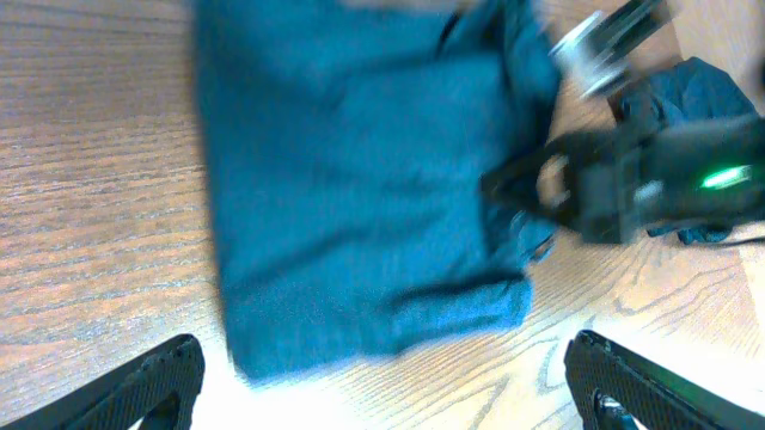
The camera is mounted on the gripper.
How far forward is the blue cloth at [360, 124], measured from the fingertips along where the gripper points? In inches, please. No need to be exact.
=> I'd say 11 inches.
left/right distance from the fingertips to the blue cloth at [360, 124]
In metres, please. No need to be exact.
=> It comes to 0.02 metres left.
